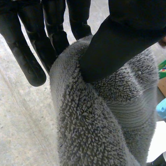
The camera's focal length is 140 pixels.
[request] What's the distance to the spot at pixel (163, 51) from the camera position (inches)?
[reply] 66.6 in
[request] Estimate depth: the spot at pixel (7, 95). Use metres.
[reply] 0.753 m
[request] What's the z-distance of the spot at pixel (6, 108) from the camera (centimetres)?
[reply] 72.6 cm
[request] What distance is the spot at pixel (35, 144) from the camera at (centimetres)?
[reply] 72.9 cm
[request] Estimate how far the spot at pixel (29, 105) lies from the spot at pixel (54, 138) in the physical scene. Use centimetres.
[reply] 24.8 cm
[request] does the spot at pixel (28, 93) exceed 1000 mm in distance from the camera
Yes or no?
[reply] No
